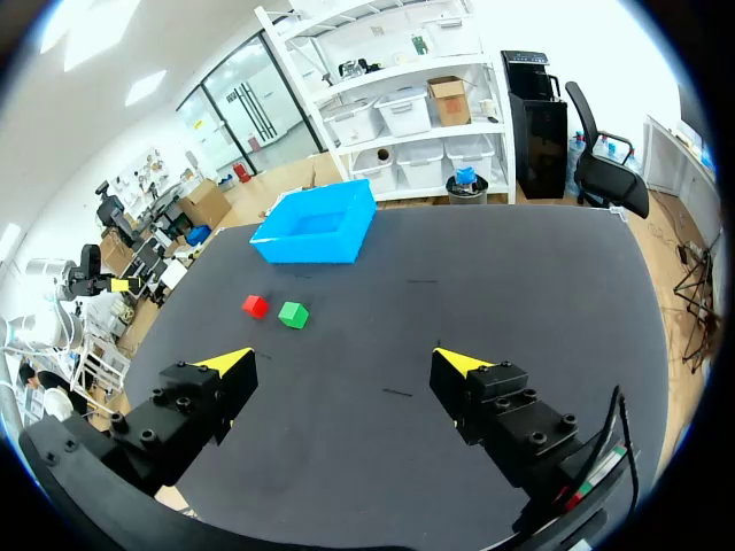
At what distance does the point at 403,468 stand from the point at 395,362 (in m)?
0.13

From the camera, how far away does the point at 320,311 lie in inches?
14.67

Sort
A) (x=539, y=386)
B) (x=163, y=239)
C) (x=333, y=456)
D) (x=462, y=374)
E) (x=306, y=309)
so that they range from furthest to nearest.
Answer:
(x=163, y=239) > (x=306, y=309) > (x=333, y=456) > (x=539, y=386) > (x=462, y=374)

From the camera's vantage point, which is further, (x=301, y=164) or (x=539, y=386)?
(x=301, y=164)

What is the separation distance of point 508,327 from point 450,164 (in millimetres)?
1395

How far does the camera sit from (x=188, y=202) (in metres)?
2.79

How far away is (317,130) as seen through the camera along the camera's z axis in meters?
3.13

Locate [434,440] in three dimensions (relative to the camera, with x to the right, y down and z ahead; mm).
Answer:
(82, 176, 193)

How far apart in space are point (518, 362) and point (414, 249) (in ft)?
0.78

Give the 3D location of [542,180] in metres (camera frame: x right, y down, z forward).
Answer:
(1.234, -0.574, 1.159)

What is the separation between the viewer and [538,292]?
248 millimetres

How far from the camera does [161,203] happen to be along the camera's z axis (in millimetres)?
3000

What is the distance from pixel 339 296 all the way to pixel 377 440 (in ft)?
0.73

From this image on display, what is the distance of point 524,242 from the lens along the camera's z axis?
30.5 centimetres

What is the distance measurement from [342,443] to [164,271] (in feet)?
9.63

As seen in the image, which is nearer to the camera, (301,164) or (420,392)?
(420,392)

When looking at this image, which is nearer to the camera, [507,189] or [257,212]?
[507,189]

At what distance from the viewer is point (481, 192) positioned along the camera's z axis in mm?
1151

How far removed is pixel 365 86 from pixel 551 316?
1.87 m

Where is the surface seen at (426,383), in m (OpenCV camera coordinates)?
(0.081, 0.129, 0.240)

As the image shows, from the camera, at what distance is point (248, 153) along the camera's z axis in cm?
367.0

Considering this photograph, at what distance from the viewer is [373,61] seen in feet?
4.01

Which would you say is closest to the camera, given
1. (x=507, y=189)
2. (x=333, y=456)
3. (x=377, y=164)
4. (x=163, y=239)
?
(x=333, y=456)
